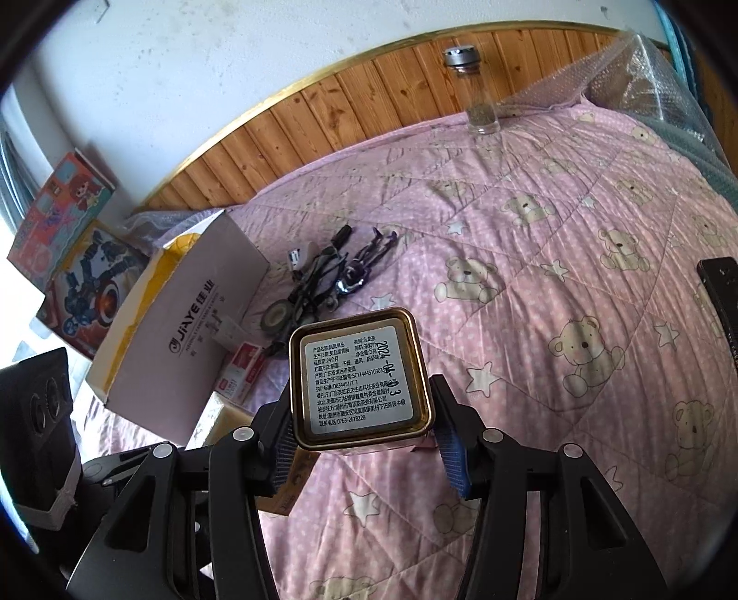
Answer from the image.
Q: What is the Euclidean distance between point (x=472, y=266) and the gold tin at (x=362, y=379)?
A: That's roughly 21.0 cm.
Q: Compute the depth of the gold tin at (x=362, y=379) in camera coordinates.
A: It's 9.2 cm away.
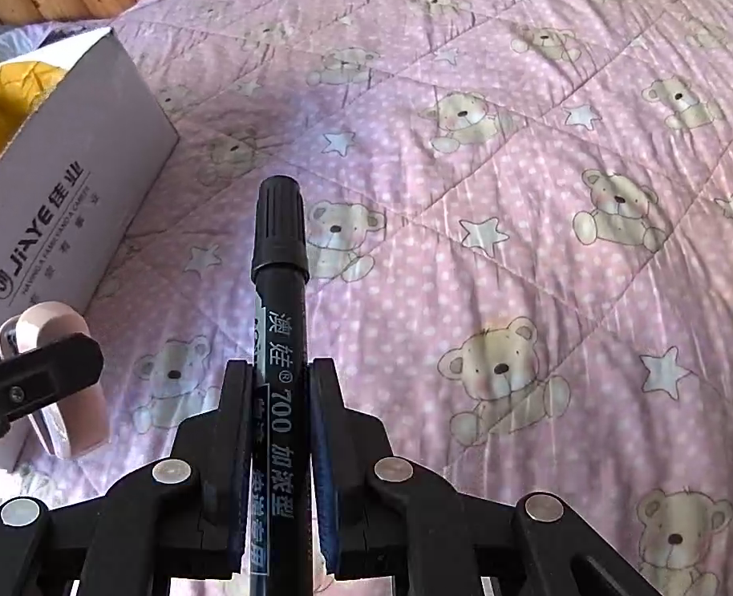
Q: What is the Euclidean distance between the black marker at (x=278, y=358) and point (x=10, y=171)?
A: That's roughly 22.8 cm.
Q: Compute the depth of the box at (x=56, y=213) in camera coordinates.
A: It's 26.5 cm away.
